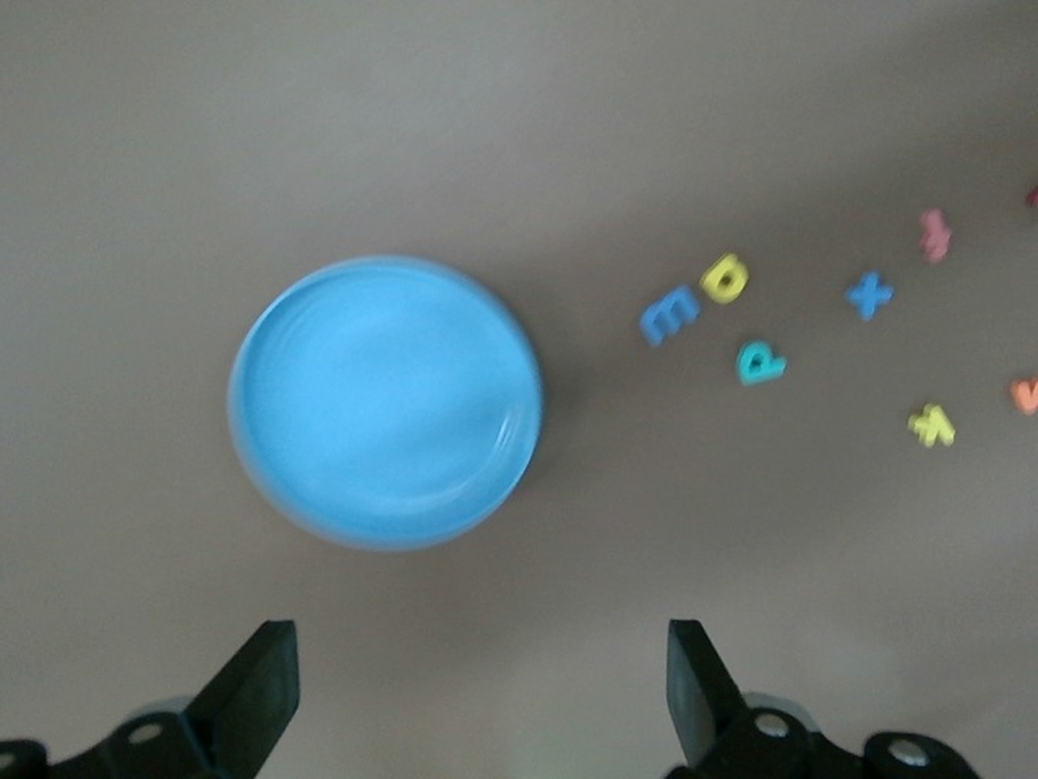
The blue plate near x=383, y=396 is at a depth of 42.6cm.
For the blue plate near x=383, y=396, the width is 20.0cm.
